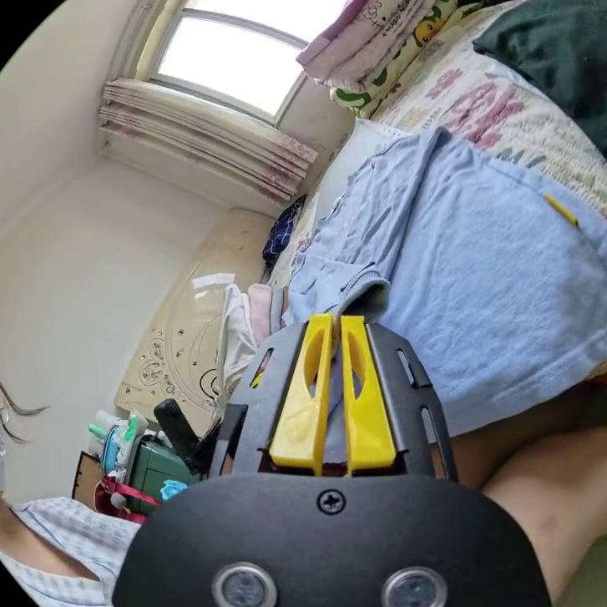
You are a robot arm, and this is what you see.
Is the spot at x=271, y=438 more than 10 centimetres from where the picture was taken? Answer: Nope
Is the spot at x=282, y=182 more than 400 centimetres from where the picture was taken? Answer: Nope
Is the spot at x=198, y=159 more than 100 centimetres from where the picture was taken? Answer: Yep
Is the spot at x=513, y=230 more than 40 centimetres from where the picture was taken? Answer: Nope
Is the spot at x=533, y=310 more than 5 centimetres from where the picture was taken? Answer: Yep
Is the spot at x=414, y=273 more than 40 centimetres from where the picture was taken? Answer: Nope
